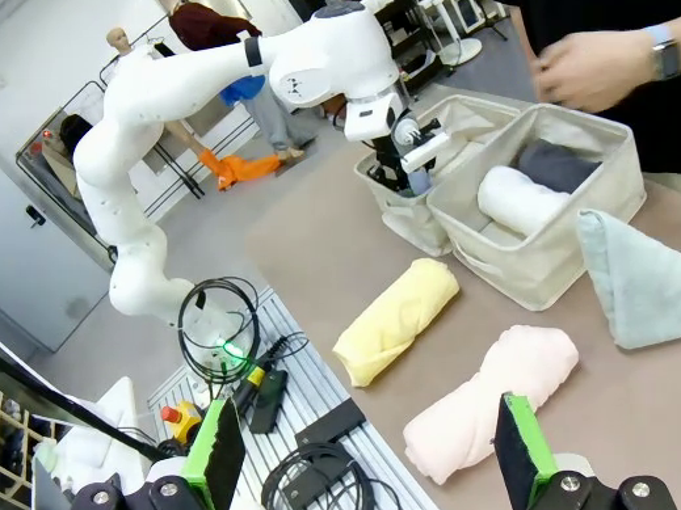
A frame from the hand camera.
Which of the spot at (385,63) and the spot at (358,223) is the camera farther from?
the spot at (358,223)
Of the spot at (316,437) and the spot at (218,173), which is a longer way from the camera?
the spot at (218,173)
Give me the depth of the spot at (19,144).
around 355.5 cm
the spot at (424,248) further than 190 cm from cam
Return a boolean.
false
How far away does the spot at (563,281) sit from the point where this was shot?
around 62.2 cm
What's the straight distance from the spot at (19,144) over to the spot at (218,173)?
around 194.8 cm
